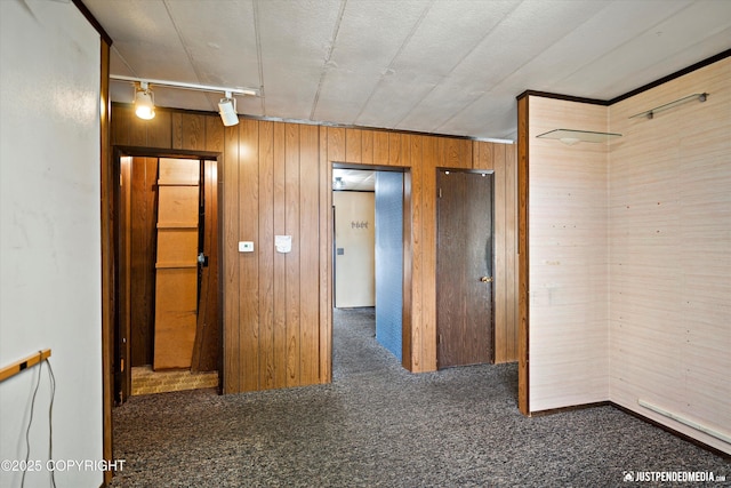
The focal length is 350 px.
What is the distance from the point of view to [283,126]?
3.24 meters

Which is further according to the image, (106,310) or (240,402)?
(240,402)

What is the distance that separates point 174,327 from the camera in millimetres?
3670

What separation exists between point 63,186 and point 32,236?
30cm

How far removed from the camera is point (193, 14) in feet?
5.77

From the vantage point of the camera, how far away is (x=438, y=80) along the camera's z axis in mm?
2496

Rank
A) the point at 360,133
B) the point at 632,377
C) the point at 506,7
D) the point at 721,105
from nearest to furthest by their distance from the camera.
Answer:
the point at 506,7, the point at 721,105, the point at 632,377, the point at 360,133

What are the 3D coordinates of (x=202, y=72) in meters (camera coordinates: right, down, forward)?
(-1.12, -1.17, 2.38)

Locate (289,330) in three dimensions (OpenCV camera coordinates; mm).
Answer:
(-714, 816, 3258)

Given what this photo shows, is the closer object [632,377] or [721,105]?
[721,105]

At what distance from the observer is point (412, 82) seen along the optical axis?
8.30ft

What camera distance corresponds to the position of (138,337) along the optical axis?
3756mm

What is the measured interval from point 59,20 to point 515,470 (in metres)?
3.22

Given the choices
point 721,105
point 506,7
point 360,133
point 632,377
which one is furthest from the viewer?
point 360,133

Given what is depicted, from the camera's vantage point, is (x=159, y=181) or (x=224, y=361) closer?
(x=224, y=361)

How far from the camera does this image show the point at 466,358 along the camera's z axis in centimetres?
381

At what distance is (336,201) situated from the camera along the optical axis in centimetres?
708

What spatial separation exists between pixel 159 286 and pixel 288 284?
4.96 ft

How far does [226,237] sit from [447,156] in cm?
238

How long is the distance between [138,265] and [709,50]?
5011 mm

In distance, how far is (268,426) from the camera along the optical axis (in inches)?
99.5

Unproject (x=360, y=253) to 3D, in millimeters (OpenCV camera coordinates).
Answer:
(-107, 190, 7215)

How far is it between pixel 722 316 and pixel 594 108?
1.74 m
